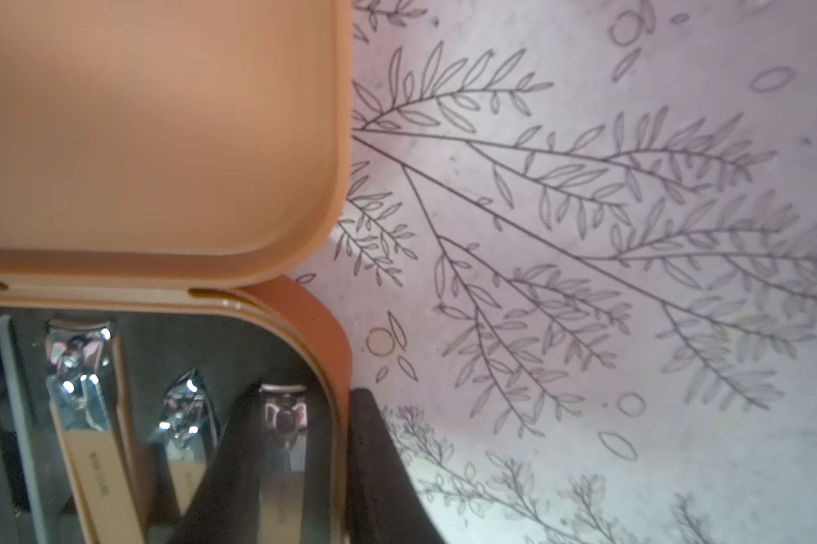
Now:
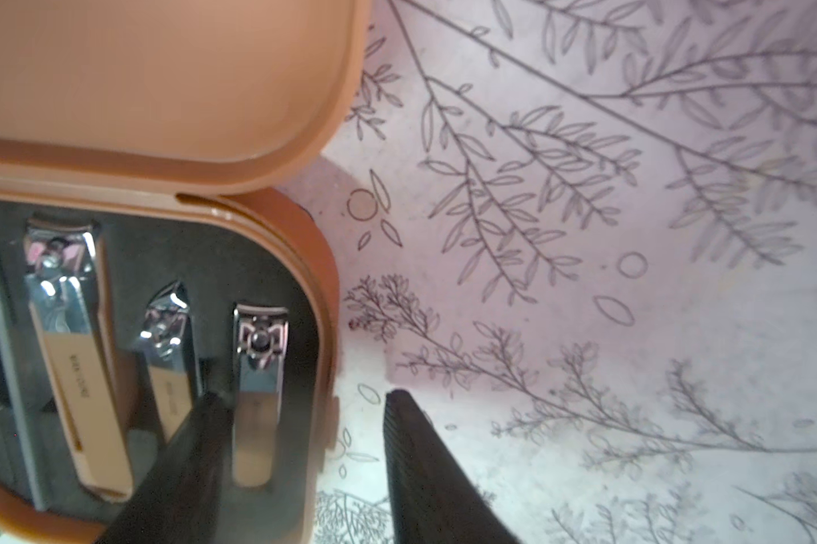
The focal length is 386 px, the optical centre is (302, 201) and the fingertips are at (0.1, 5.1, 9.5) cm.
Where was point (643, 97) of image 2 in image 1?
[630, 260]
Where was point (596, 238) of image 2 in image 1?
[596, 378]
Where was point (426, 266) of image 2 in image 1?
[440, 399]
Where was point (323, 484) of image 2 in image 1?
out of view
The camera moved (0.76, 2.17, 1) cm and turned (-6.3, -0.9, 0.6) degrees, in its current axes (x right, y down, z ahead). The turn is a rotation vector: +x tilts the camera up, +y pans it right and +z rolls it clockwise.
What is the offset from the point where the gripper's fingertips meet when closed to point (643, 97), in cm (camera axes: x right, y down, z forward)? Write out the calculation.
Match in image 1: (630, 260)
Lens distortion: small, but non-square pixels can throw off triangulation
Depth ≈ 7.7 cm
Right of the camera ≈ 6.9 cm
Down from the camera ≈ -1.9 cm
Offset = (right, down, depth) − fingertips = (6.9, -1.9, 7.7) − (0.1, 5.1, 9.5) = (6.8, -7.0, -1.8) cm
Would the fingertips close on that exact spot? no
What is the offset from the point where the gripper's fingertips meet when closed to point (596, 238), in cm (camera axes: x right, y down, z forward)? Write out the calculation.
Match in image 1: (596, 378)
Lens distortion: small, but non-square pixels can throw off triangulation
Depth ≈ 8.7 cm
Right of the camera = (x − centre x) × depth ÷ focal length = (596 − 302) × 8.7 ÷ 386 = 6.6 cm
Down from the camera = (y − centre y) × depth ÷ focal length = (238 − 201) × 8.7 ÷ 386 = 0.8 cm
Offset = (right, down, depth) − fingertips = (6.6, 0.8, 8.7) − (0.1, 5.1, 9.5) = (6.5, -4.3, -0.8) cm
Would the fingertips close on that exact spot? no
